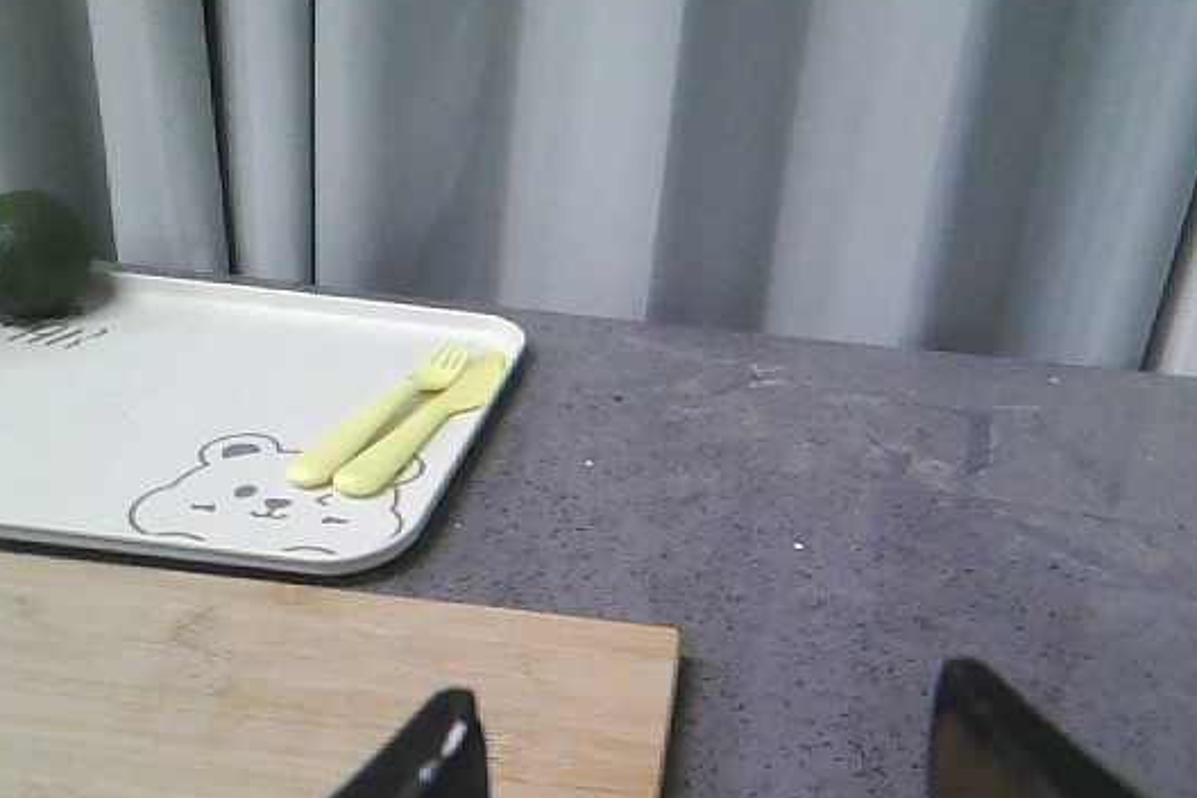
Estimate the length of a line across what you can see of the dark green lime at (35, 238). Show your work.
Physical size: about 6.9 cm
Edges: (35, 191), (35, 316)
Size in pixels = 316 - 191 = 125 px
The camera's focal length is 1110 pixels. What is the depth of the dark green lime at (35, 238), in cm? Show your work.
Distance = focal length * physical size / size in pixels = 1110 * 6.9 / 125 = 61.3 cm
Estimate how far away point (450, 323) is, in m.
0.666
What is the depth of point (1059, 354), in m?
0.738
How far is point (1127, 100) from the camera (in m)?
0.665
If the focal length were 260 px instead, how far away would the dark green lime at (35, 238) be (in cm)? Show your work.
Distance = focal length * physical size / size in pixels = 260 * 6.9 / 125 = 14.4 cm
